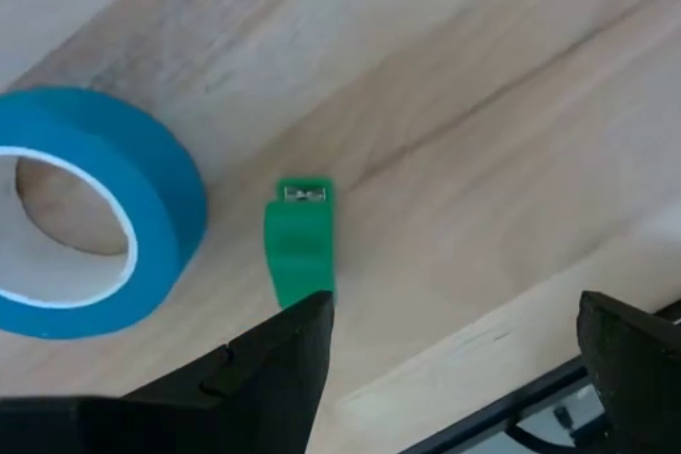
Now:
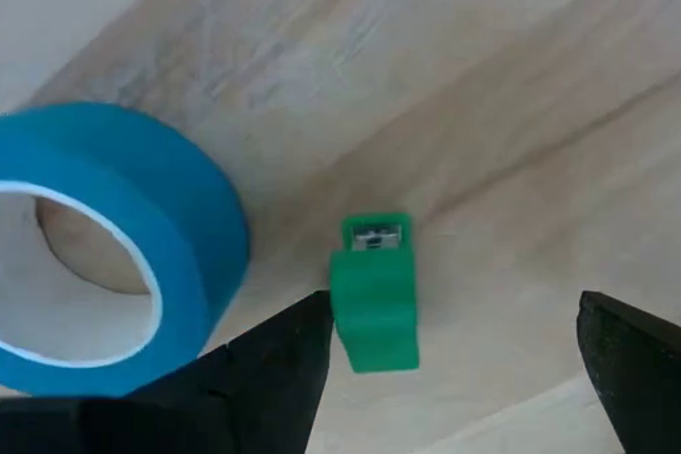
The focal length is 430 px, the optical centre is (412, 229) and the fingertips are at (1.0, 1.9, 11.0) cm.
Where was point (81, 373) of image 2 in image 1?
[61, 313]
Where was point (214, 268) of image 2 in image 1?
[180, 221]
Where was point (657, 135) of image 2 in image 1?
[536, 109]
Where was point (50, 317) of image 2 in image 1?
[35, 270]
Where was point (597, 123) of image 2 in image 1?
[488, 100]
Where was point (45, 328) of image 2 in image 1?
[28, 277]
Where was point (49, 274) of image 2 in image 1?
[28, 237]
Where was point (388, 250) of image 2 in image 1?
[314, 203]
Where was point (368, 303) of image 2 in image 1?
[295, 249]
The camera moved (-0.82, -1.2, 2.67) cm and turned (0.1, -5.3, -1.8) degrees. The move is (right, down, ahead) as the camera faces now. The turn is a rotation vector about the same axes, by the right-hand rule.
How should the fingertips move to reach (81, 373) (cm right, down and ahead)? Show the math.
Same point in image 1: (61, 313)
Lens distortion: small
Without the rotation = (61, 313) rotated by (-0.1, 5.3, 1.8) degrees = (120, 298)
Disparity in y = 298 − 373 = -75 px
Pixels from centre = 298 − 229 = 69 px
Depth = (focal length × move down − pixels from centre × move ahead) / disparity = (430 × (-1.2) − 69 × 2.67) / (-75) = (-516 − 184.23) / (-75) = -700.23 / (-75) = 9.3 cm
Right of the camera = (x − centre x) × depth / focal length = (81 − 412) × 9.3 / 430 = -7.2 cm
Down from the camera = (y − centre y) × depth / focal length = (373 − 229) × 9.3 / 430 = 3.1 cm
From the fingertips = (right, down, depth) − fingertips = (-7.2, 3.1, 9.3) − (1.0, 1.9, 11.0) = (-8.2, 1.2, -1.7) cm
Is that point where the fingertips would close? no
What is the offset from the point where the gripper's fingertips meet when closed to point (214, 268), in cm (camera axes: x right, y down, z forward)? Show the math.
Same point in image 1: (180, 221)
Lens distortion: small
Without the rotation = (180, 221) rotated by (-0.1, 5.3, 1.8) degrees = (229, 216)
Disparity in y = 216 − 268 = -52 px
Pixels from centre = 216 − 229 = -13 px
Depth = (focal length × move down − pixels from centre × move ahead) / disparity = (430 × (-1.2) − (-13) × 2.67) / (-52) = (-516 − (-34.71)) / (-52) = -481.29 / (-52) = 9.3 cm
Right of the camera = (x − centre x) × depth / focal length = (214 − 412) × 9.3 / 430 = -4.3 cm
Down from the camera = (y − centre y) × depth / focal length = (268 − 229) × 9.3 / 430 = 0.8 cm
From the fingertips = (right, down, depth) − fingertips = (-4.3, 0.8, 9.3) − (1.0, 1.9, 11.0) = (-5.3, -1.1, -1.7) cm
Is that point where the fingertips would close? no
